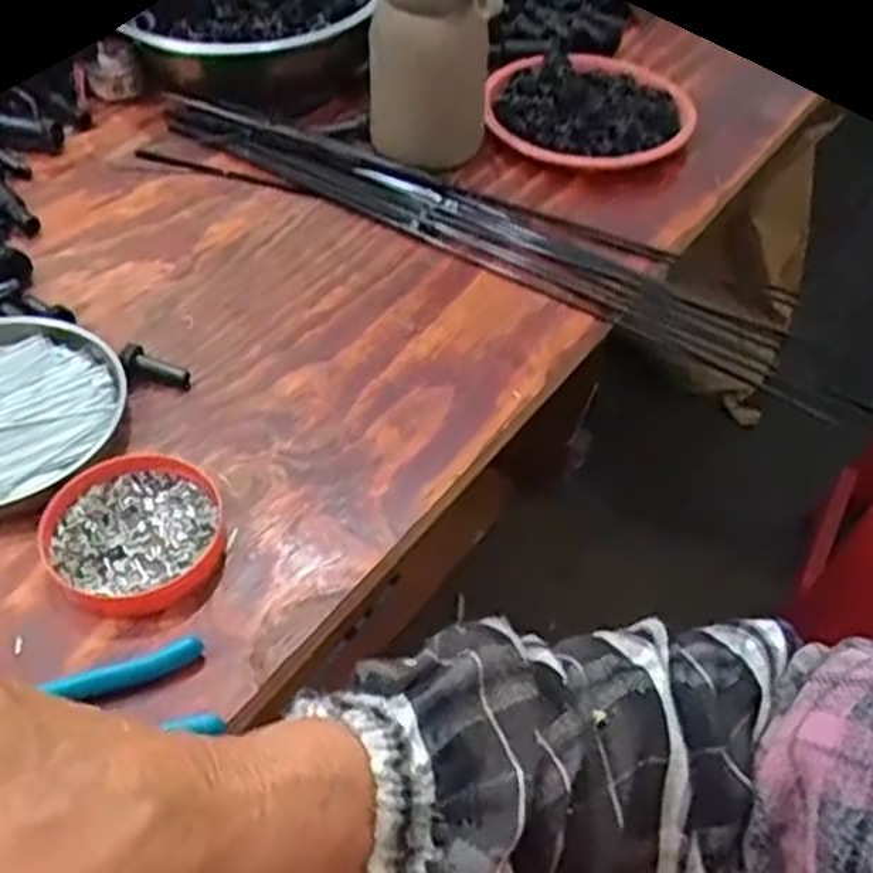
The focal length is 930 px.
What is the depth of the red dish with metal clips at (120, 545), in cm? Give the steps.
Edges: (37, 534), (226, 534)
Physical size ≈ 8.8 cm
Apparent size = 226 - 37 = 189 px
Depth = focal length * physical size / apparent size = 930 * 8.8 / 189 = 43.3 cm
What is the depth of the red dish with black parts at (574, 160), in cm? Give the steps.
Edges: (484, 113), (696, 113)
Physical size ≈ 16.3 cm
Apparent size = 696 - 484 = 212 px
Depth = focal length * physical size / apparent size = 930 * 16.3 / 212 = 71.5 cm
